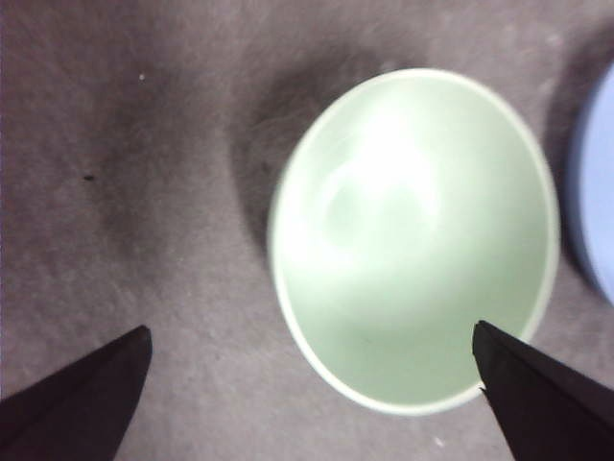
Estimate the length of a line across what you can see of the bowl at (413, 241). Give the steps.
Physical size: about 13.6 cm
Edges: (304, 356), (524, 123)
Size in pixels = sqrt((524 - 304)^2 + (356 - 123)^2) = 320 px
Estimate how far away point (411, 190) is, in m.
0.23
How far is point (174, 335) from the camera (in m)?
0.19
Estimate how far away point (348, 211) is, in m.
0.22
